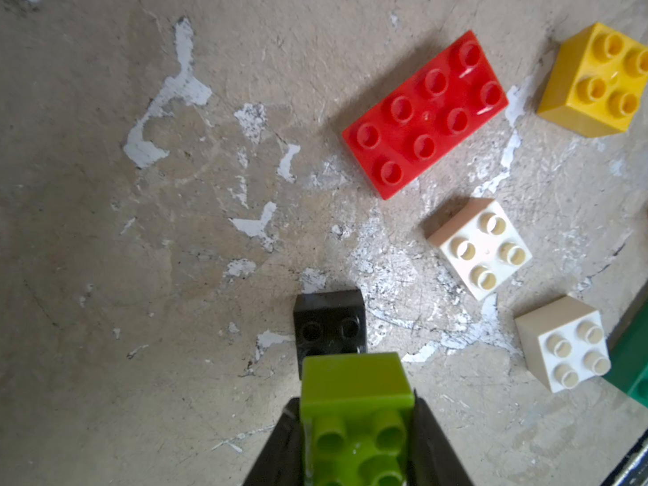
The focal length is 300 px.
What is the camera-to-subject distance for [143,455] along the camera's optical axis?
166 mm

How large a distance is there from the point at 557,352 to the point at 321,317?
0.374 ft

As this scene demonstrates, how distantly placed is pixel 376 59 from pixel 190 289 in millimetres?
132

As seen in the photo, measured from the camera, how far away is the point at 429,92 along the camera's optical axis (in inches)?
4.39

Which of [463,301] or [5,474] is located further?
[5,474]

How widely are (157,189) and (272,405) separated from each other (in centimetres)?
11.3

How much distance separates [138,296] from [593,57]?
0.730 feet

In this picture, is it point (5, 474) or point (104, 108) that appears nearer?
point (104, 108)

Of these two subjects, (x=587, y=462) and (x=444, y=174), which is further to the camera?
(x=587, y=462)

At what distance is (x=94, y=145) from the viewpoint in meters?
0.14

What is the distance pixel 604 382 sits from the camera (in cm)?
15.5

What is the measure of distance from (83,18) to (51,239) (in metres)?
0.09

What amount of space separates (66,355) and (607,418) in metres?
0.30

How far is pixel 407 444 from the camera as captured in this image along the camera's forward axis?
3.12 inches

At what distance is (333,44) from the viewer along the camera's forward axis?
0.13 metres

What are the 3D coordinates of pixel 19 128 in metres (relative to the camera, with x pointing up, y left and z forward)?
(0.045, 0.126, 0.142)

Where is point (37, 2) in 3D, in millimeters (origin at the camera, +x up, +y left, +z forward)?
(89, 112, 134)

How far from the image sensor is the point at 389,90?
134 mm

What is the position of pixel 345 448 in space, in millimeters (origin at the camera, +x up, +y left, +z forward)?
(-50, -6, 77)

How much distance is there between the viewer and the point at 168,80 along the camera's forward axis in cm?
13.6

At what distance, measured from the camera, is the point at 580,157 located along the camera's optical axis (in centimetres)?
13.5
